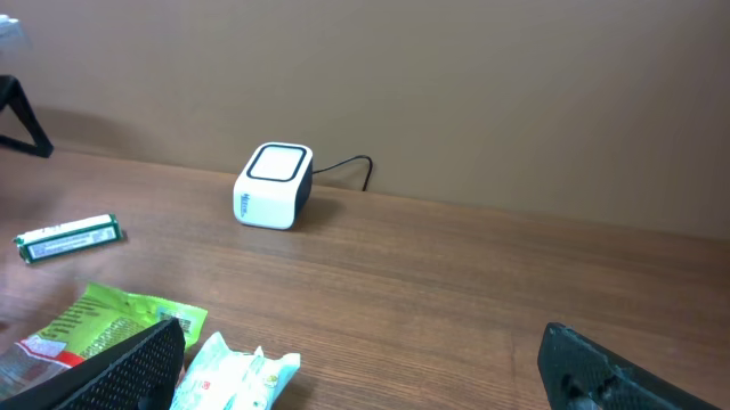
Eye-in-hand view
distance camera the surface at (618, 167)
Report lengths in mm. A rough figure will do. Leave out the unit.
540
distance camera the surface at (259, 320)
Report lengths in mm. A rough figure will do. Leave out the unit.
354
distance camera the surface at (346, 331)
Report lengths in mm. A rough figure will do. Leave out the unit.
345
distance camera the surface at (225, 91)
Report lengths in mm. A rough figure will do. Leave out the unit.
626
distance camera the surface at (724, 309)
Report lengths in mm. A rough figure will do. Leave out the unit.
402
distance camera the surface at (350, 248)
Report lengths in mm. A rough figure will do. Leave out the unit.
477
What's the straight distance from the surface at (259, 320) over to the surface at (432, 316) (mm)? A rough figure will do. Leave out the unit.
170
